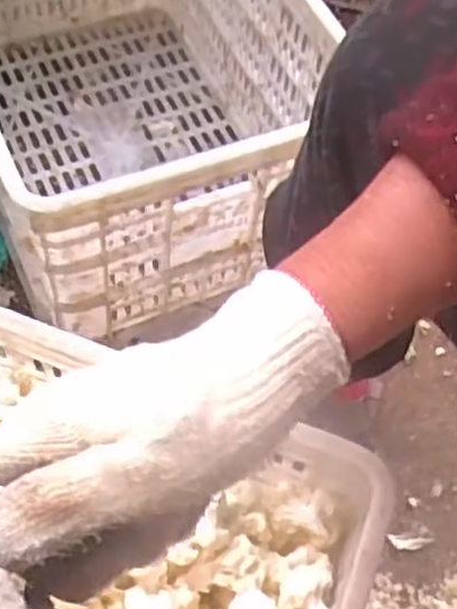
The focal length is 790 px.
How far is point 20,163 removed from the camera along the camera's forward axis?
0.993 metres

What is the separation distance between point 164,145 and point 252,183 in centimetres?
30.9

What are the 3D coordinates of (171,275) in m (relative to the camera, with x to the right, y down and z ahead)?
(-0.058, -0.029, 0.810)

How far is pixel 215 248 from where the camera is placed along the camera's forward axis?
808 millimetres

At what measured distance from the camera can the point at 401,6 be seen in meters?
1.246

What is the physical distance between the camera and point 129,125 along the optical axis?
40.58 inches

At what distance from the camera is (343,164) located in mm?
435

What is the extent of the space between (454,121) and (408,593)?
556mm

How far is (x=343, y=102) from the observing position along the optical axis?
41.0cm

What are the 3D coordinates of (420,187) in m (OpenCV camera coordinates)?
(0.072, -0.044, 0.298)

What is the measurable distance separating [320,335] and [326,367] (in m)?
0.012

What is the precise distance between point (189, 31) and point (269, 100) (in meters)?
0.230

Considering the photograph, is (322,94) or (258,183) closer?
(322,94)

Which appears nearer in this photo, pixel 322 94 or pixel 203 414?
pixel 203 414

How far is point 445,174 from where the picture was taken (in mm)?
295

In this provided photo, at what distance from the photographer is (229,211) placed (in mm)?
767

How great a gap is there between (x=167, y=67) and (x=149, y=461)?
91.9cm

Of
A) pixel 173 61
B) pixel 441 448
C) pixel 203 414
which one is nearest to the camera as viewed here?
pixel 203 414

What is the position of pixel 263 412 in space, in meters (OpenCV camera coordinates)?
(0.012, 0.038, 0.278)

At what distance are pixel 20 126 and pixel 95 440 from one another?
83.3 cm

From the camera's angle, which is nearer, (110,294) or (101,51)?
(110,294)

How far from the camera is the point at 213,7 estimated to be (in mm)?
1017

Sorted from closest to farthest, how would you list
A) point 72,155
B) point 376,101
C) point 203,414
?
1. point 203,414
2. point 376,101
3. point 72,155
